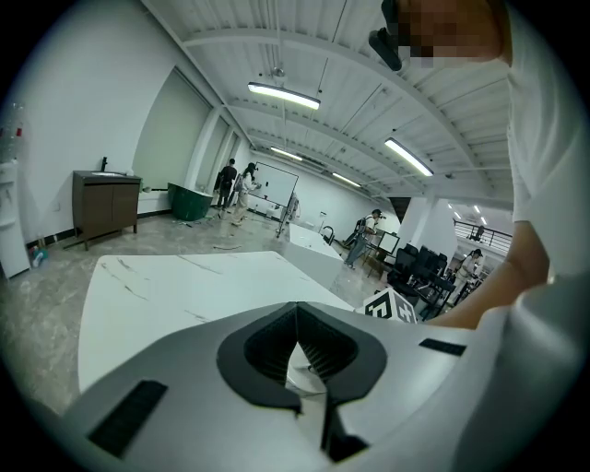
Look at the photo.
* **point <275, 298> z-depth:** 41 centimetres.
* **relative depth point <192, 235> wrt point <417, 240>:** -99 centimetres.
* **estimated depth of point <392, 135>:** 203 centimetres.
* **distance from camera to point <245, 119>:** 338 centimetres.
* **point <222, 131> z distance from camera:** 328 centimetres.
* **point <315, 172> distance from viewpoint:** 450 centimetres.
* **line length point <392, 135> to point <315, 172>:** 274 centimetres.
